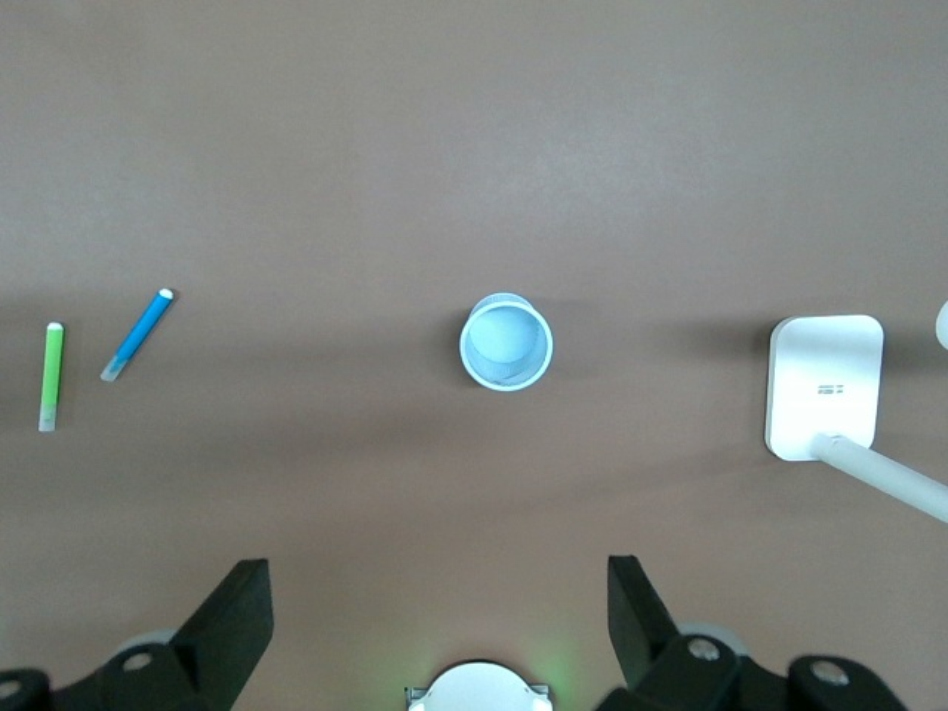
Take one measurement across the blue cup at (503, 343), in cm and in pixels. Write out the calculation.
True span ~ 9.5 cm
Opposite edges: (471, 311), (539, 379)
Span in the image = sqrt((539 - 471)**2 + (379 - 311)**2) = 96 px
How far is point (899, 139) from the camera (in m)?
0.61
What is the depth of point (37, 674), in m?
0.10
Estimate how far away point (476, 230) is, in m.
0.64
